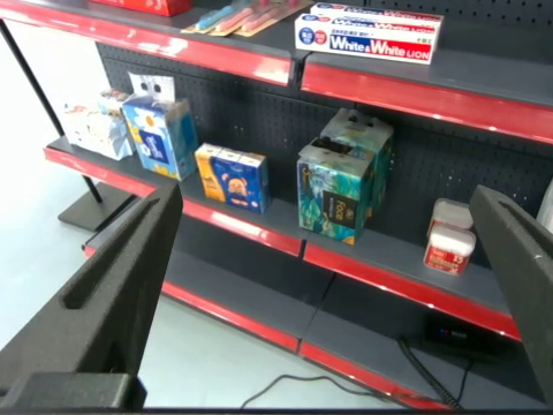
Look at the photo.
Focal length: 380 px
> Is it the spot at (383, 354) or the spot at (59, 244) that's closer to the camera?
the spot at (383, 354)
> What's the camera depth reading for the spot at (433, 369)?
approx. 36 in
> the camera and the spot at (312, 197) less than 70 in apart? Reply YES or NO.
YES
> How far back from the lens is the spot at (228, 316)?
approx. 43 in
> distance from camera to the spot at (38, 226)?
approx. 60 in
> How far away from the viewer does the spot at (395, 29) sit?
approx. 20 in
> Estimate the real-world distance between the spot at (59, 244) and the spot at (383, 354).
approx. 47 in
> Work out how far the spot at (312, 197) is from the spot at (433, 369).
approx. 22 in
